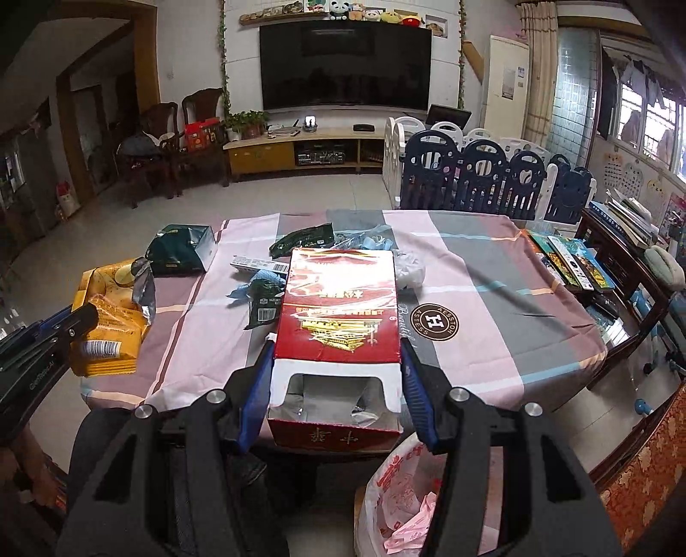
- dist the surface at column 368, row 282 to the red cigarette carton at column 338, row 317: 2.4 centimetres
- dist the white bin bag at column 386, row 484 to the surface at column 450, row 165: 167.6 centimetres
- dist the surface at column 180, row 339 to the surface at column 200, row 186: 252.2 centimetres
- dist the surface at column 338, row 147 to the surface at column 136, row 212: 212.3 centimetres
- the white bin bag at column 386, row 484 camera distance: 22.5 centimetres
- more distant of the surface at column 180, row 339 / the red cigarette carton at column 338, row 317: the surface at column 180, row 339
